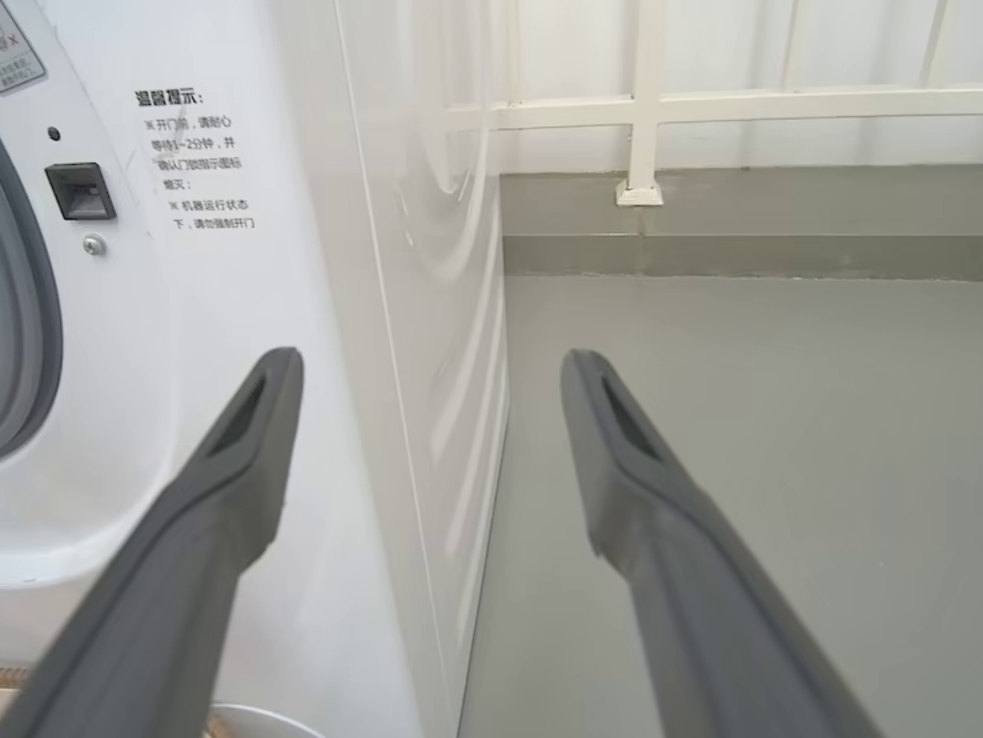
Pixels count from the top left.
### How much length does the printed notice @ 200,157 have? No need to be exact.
I'd say 5 centimetres.

